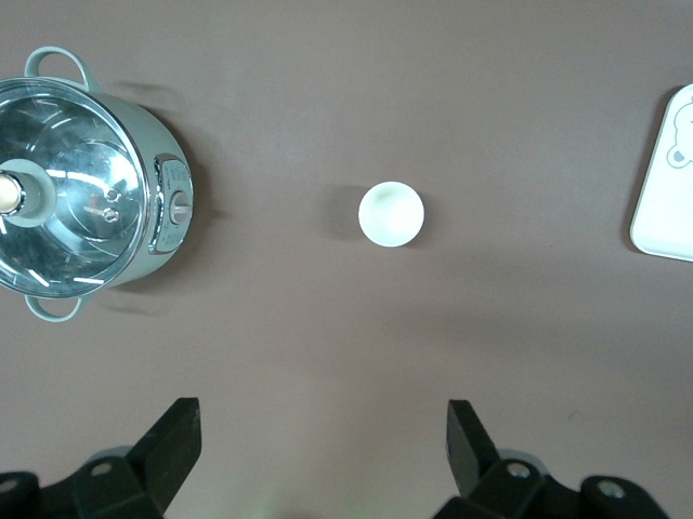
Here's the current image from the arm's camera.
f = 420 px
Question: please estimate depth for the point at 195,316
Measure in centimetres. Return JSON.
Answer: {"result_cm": 62.4}

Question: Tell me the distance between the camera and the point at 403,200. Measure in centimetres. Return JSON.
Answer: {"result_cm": 50.4}

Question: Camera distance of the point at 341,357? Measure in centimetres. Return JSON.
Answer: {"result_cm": 62.3}

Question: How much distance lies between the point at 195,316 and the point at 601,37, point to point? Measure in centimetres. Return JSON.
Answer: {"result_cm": 66.8}

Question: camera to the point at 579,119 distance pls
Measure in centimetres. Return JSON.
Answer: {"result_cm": 54.8}

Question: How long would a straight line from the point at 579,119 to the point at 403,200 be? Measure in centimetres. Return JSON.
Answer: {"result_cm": 26.8}

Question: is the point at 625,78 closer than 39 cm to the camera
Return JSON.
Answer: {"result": false}

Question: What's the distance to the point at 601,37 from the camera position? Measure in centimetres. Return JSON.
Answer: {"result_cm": 53.0}

